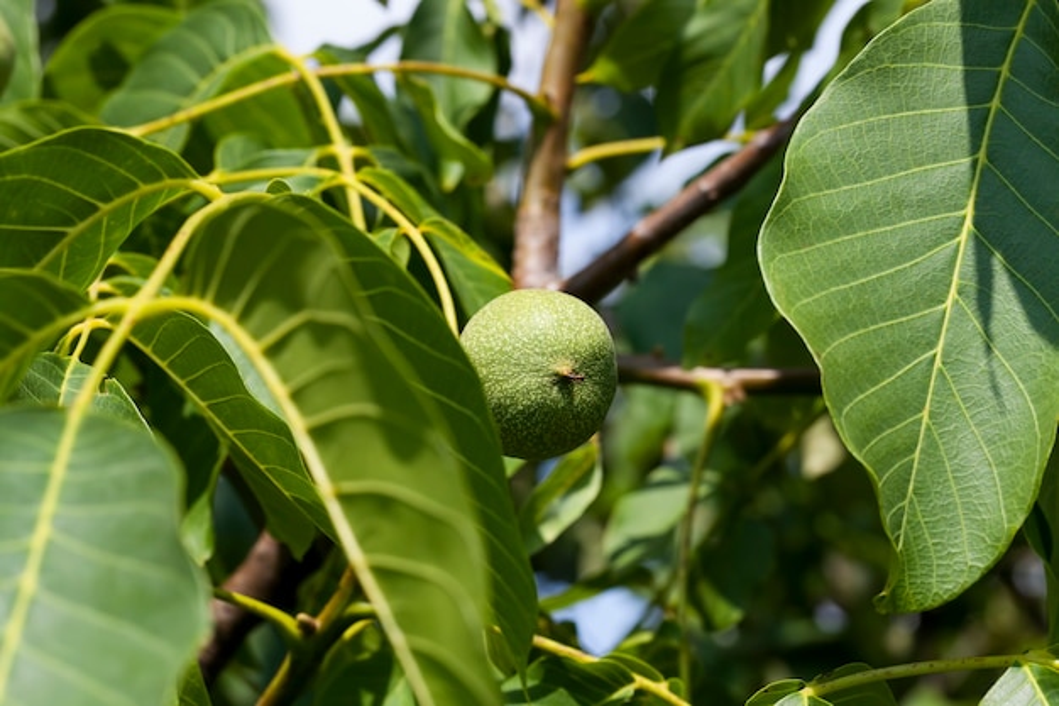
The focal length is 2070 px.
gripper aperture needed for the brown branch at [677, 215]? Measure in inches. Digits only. 0.4
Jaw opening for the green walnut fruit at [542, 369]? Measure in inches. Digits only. 1.7
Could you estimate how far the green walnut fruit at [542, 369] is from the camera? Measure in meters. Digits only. 0.542
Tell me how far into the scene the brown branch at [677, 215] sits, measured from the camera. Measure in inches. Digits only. 28.8
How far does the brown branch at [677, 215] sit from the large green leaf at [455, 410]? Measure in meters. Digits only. 0.288
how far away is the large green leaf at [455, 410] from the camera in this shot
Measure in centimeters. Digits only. 45.7
